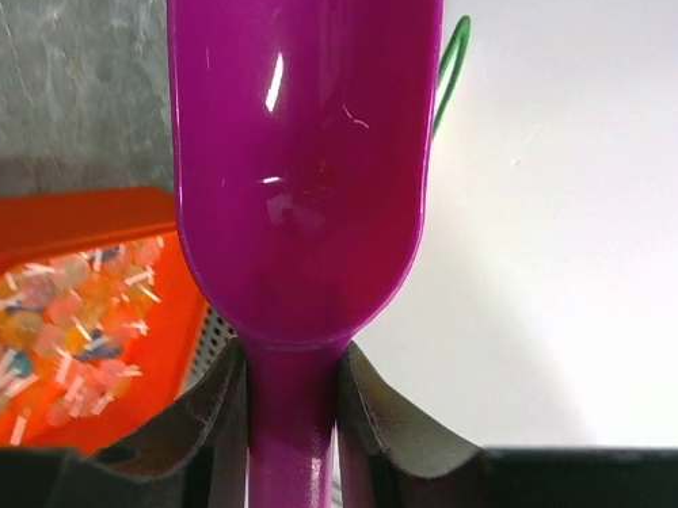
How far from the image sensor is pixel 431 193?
22.58 inches

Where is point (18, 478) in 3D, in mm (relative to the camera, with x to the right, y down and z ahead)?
(-20, 14, 31)

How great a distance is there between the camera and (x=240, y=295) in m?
0.122

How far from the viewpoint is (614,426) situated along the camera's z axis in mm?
590

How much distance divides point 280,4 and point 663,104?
1.444 ft

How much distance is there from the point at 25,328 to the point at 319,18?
263 mm

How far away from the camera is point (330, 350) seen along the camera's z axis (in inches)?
4.90

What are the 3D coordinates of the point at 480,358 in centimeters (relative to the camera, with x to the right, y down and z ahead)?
(16.5, 12.3, 62.9)

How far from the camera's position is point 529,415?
2.072ft

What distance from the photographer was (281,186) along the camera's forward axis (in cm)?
12.4

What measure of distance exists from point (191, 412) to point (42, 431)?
0.336m

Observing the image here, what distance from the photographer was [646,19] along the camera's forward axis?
0.439m

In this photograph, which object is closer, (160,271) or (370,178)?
(370,178)

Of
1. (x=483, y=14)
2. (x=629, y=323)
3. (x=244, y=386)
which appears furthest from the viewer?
(x=629, y=323)

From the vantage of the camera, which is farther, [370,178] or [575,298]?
[575,298]

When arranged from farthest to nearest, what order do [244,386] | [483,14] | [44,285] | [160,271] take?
1. [483,14]
2. [160,271]
3. [44,285]
4. [244,386]

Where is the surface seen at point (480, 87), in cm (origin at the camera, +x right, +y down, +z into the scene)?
(13.2, -15.6, 51.1)

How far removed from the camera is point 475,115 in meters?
0.524

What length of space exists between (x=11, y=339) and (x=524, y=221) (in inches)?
18.07

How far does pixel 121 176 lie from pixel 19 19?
4.55 inches

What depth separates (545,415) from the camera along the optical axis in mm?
622

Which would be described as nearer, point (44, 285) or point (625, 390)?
point (44, 285)

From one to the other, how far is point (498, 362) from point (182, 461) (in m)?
0.601
